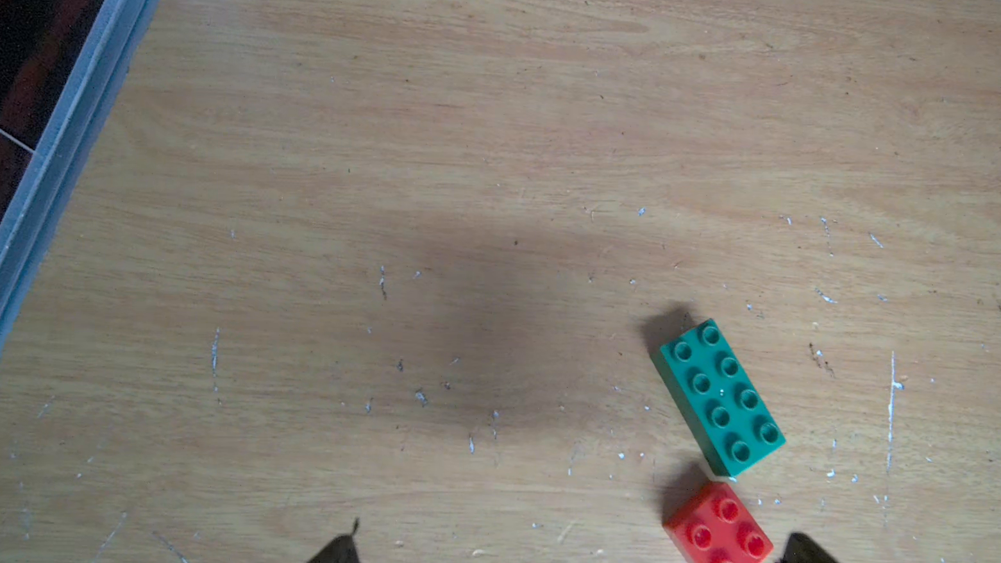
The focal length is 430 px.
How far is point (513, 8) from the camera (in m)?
0.296
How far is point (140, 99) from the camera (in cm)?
25.6
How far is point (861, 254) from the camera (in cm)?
25.4
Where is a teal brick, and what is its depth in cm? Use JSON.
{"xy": [702, 372], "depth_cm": 20.8}
